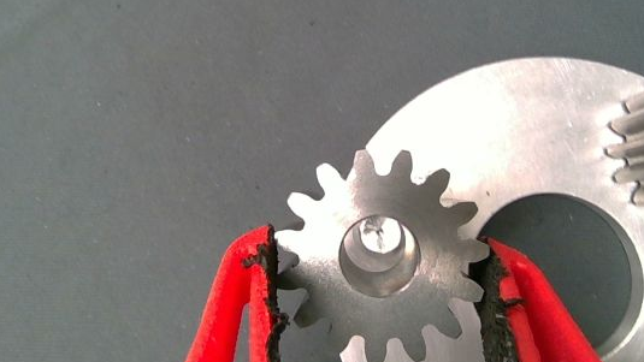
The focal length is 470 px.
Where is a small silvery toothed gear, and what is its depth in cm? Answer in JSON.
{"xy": [366, 291], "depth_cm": 8.7}
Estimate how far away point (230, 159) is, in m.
0.16
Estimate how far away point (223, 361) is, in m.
0.07
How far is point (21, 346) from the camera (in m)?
0.15
